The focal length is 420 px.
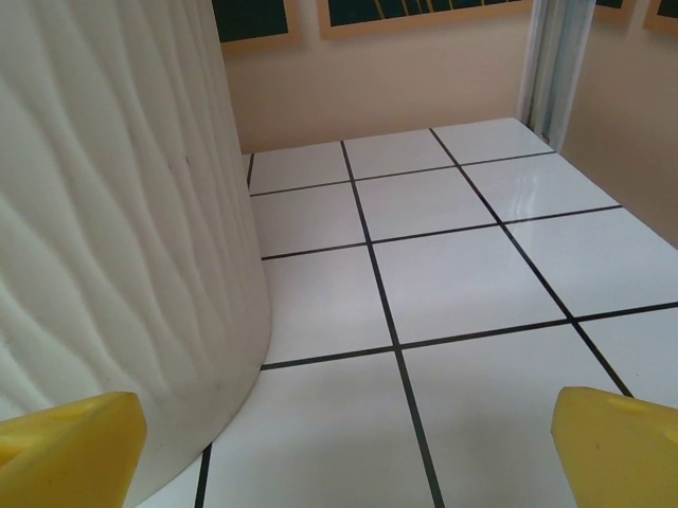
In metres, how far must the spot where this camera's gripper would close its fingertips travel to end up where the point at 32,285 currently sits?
0.091

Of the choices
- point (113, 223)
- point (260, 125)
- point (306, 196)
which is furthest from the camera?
point (260, 125)

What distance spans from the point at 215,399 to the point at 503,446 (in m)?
0.130

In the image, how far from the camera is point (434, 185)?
1.204ft

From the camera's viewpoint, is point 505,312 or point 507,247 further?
point 507,247

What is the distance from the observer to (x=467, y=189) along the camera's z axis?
35.6cm

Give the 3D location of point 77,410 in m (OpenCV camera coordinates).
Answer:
(-0.050, 0.029, 0.080)

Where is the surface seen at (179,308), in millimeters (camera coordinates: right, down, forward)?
(-60, 19, 158)

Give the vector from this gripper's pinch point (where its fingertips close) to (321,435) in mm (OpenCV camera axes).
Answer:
(-10, 49, 102)

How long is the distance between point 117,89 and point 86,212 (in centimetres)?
3.5

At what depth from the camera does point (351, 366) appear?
0.737 ft

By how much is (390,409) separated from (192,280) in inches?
4.38

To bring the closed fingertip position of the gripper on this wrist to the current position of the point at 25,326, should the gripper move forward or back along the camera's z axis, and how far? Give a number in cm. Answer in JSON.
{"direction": "forward", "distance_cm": 2.4}

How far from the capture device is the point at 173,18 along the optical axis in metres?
0.131

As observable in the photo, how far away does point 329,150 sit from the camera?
44.9 cm

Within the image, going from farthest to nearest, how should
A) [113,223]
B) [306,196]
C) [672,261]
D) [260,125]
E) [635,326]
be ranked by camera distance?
[260,125], [306,196], [672,261], [635,326], [113,223]

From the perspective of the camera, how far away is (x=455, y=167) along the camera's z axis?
1.278 ft

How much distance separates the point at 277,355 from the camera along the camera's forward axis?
23.6cm

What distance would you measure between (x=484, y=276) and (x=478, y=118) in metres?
0.283

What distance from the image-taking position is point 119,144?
120 mm

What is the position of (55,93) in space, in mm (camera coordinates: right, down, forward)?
(-69, -40, 101)

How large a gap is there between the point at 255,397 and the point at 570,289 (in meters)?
0.194

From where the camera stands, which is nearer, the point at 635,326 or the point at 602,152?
the point at 635,326

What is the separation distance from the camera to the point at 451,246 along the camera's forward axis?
298mm

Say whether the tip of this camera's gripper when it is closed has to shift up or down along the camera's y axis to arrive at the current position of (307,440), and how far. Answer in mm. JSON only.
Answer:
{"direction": "down", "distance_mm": 51}

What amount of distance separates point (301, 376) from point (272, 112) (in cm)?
32.9

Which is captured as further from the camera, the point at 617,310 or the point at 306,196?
the point at 306,196
